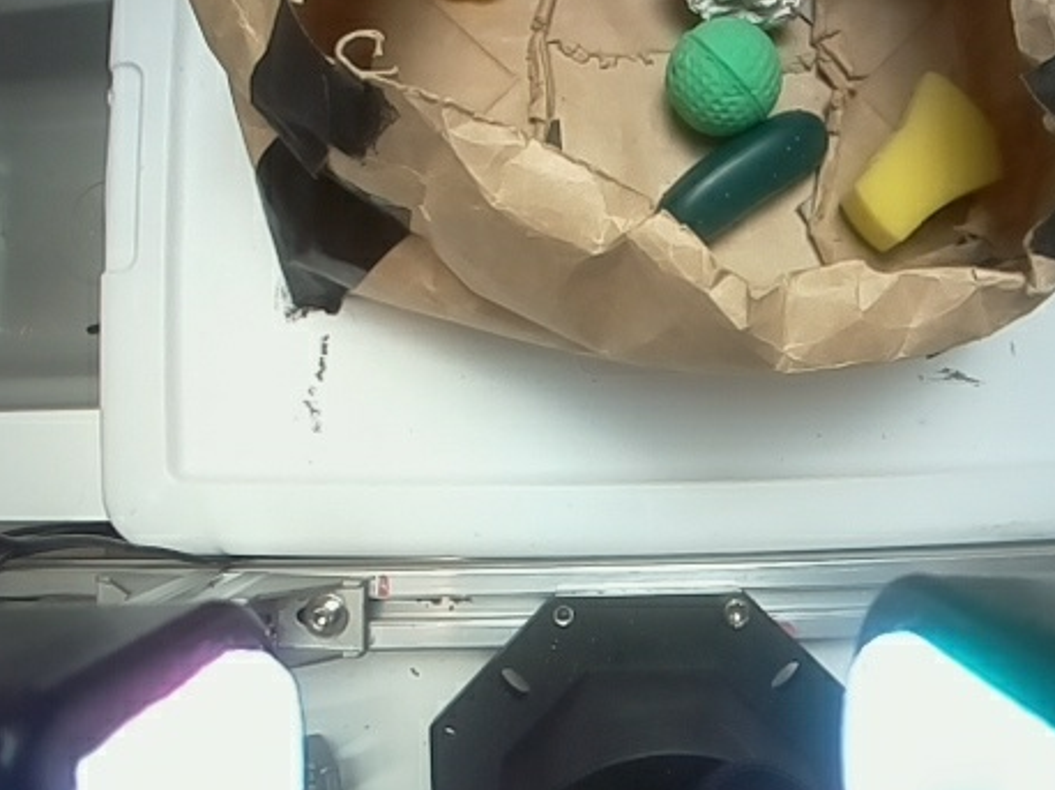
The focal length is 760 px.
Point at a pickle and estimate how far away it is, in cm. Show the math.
Position in the image: (745, 171)
Endpoints: (725, 142), (766, 203)
Apparent size = sqrt((766 - 725)^2 + (203 - 142)^2) = 73 px
Real size ≈ 2.6 cm
Depth = focal length * real size / apparent size = 760 * 2.6 / 73 = 27.1 cm
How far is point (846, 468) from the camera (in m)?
0.26
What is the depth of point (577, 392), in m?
0.26
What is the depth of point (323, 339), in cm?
26.6
